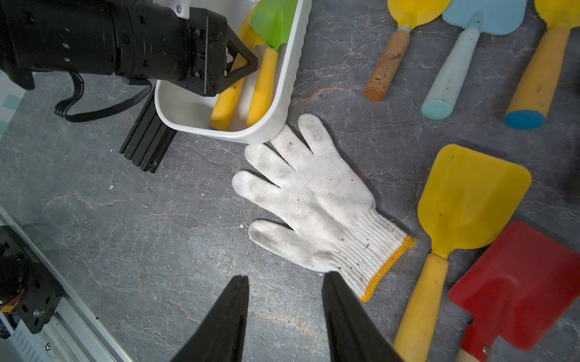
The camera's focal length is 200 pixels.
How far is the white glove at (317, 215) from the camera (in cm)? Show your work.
True span ~ 12.8 cm
Edges: (271, 251), (362, 181)
Span in the image = sqrt((362 - 271)**2 + (251 - 181)**2) = 115 px
Depth = focal length * true span / span in the image = 200 * 12.8 / 115 = 22.3 cm
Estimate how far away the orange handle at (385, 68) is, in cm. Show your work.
True span ~ 9.1 cm
Edges: (370, 100), (406, 28)
Span in the image = sqrt((406 - 370)**2 + (100 - 28)**2) = 80 px
Depth = focal length * true span / span in the image = 200 * 9.1 / 80 = 22.8 cm
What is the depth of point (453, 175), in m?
0.205
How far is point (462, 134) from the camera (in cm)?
22.0
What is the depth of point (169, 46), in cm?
17.6
